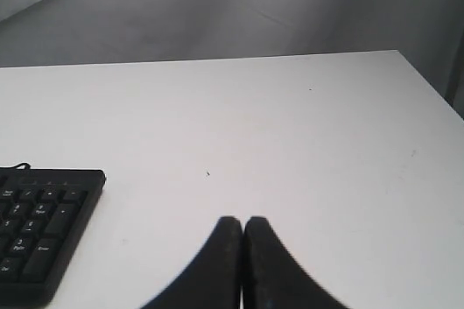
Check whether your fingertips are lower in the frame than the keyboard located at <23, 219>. yes
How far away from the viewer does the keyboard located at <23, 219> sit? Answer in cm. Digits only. 35.2
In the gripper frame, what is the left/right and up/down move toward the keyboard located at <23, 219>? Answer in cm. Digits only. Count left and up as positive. [17.2, -10.2]
